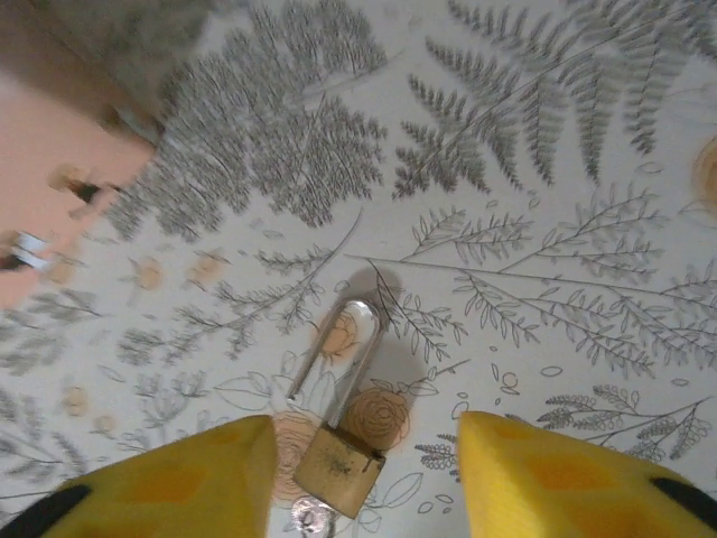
Prompt: What's the camera depth reading for the surface at (179, 26)?
a. 20.9 cm b. 13.5 cm c. 50.7 cm d. 32.6 cm
Response: a.

Prompt: Next, the distance between the padlock @ (338, 464) and the long silver shackle @ (371, 352).
a. 4.6 cm b. 2.5 cm
Response: a.

Prompt: Of the two, the surface at (193, 475) and the surface at (100, 226), which one is farther back?
a. the surface at (100, 226) b. the surface at (193, 475)
Response: a.

Prompt: If you measured straight from the surface at (179, 26) to the surface at (487, 257) with a ruler, what would you get?
a. 9.1 cm b. 18.2 cm
Response: b.

Prompt: In the actual world, the surface at (100, 226) is how far from the surface at (20, 462)?
a. 36.3 cm b. 11.8 cm c. 6.7 cm d. 20.7 cm
Response: b.

Prompt: Give me the direct distance from the surface at (123, 193) to the surface at (193, 475).
a. 17.7 cm b. 33.8 cm
Response: a.

Prompt: Has the surface at (20, 462) got more than 30 cm of space between it and the camera?
a. No b. Yes
Response: a.

